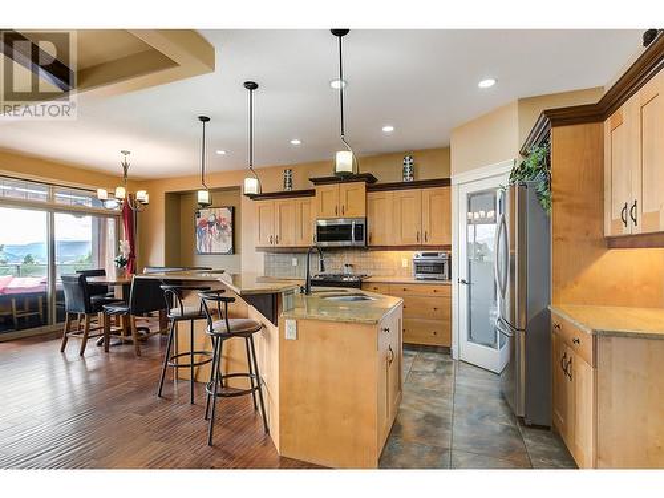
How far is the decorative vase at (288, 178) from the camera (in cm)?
584.4
